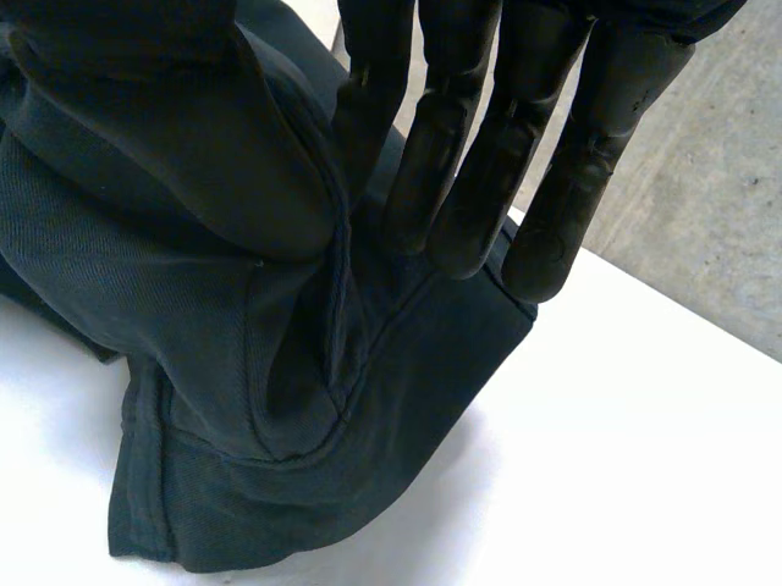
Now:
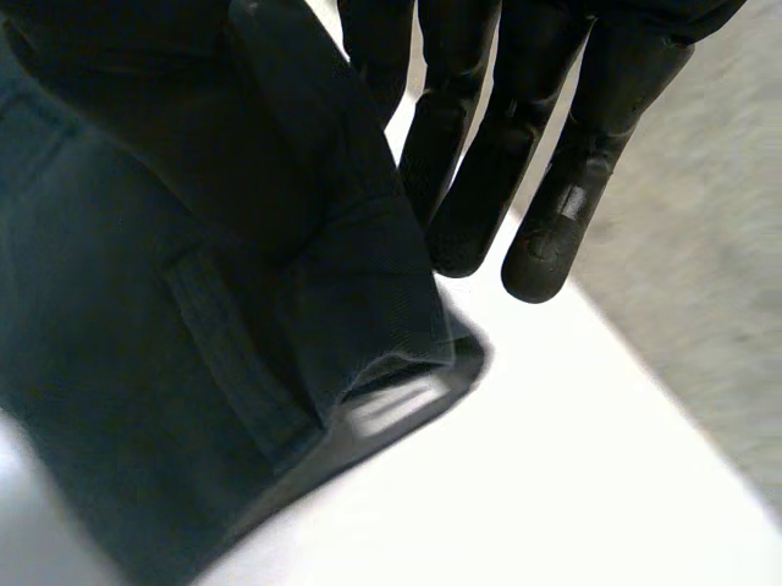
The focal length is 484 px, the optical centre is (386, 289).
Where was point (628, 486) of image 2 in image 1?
out of view
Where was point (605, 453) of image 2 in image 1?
out of view
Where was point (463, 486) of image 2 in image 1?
out of view
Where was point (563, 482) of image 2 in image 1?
out of view
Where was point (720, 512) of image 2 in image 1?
out of view
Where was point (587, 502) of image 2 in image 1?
out of view
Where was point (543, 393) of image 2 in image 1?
out of view
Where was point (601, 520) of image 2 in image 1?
out of view
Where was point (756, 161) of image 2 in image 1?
out of view
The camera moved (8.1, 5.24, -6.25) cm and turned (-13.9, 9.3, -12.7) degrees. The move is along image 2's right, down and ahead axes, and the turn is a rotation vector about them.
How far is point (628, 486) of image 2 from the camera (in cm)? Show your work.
Same point in image 1: out of view, so can't triangulate
Estimated depth ≈ 40.5 cm
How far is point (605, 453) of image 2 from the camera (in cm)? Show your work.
Same point in image 1: out of view, so can't triangulate
Estimated depth ≈ 41.4 cm
